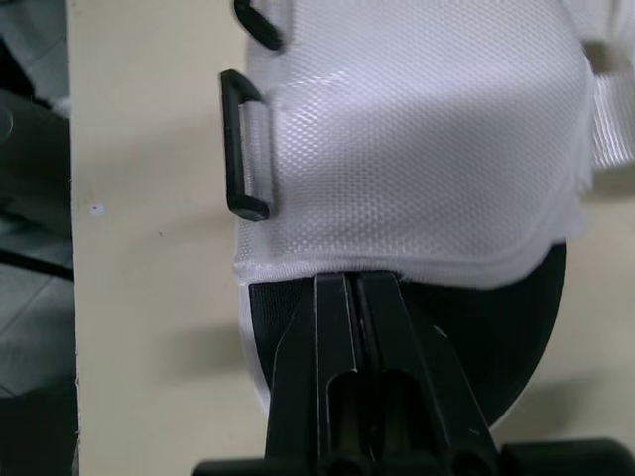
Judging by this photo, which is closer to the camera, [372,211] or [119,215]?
[372,211]

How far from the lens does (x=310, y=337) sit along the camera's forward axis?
70 millimetres

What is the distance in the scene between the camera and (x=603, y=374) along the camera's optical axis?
4.93 inches

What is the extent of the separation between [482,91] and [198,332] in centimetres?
10.5

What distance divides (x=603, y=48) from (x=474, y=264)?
0.10 metres

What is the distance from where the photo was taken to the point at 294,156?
90 millimetres

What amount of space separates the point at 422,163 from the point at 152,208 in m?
0.10

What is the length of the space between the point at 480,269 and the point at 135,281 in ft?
0.35

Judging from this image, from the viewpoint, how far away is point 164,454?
4.32 inches

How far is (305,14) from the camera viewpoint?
9.3 centimetres

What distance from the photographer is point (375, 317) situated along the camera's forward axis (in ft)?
0.24

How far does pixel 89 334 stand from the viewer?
0.12 meters

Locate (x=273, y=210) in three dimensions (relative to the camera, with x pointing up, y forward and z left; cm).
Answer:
(0.7, 9.1, 1.1)

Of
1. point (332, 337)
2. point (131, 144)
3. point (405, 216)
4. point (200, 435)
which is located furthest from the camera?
point (131, 144)

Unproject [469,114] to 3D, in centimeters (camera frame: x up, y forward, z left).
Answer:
(2.9, 8.9, -3.4)

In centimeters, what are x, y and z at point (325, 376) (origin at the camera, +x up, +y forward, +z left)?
(-2.2, 6.2, -0.1)

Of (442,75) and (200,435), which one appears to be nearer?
(442,75)

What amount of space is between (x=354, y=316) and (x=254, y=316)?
0.120 ft

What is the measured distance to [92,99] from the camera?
15.1cm

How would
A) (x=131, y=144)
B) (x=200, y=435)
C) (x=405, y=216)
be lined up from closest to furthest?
1. (x=405, y=216)
2. (x=200, y=435)
3. (x=131, y=144)

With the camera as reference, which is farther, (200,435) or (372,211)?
(200,435)

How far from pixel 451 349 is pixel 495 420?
4.8 cm

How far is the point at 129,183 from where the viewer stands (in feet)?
0.46
